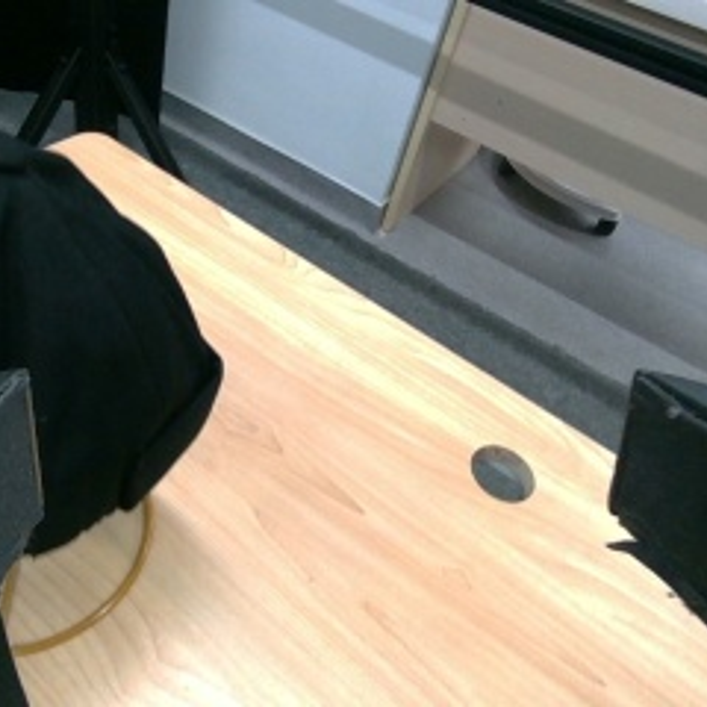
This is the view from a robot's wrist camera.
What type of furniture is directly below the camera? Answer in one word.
Table
Do you know how wide the small dark disc at pixel (505, 475) is?
4.8 cm
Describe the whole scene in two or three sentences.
A light wood-grain tabletop with a round cable hole stretches across the view, with a black fabric-covered object and a thin gold-coloured ring at the left. Dark gripper fingers show at the left and right edges. Behind the table are a grey floor, a pale panel, another desk and part of a chair base or similar curved object.
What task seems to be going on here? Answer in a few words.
Unclear; the gripper isn't visibly holding anything
Give me the range from the camera to the small dark disc at pixel (505, 475).
47.9 cm
